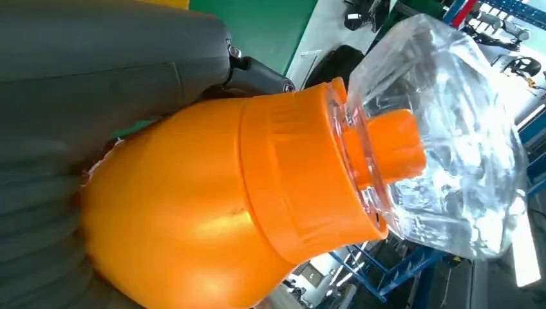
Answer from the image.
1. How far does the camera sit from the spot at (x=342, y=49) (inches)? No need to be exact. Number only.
34
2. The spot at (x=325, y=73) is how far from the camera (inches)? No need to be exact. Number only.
33
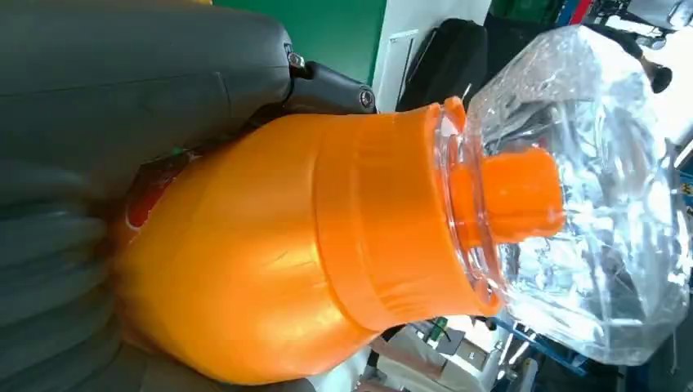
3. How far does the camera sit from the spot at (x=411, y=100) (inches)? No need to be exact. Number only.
31
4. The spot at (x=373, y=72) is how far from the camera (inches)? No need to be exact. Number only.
26
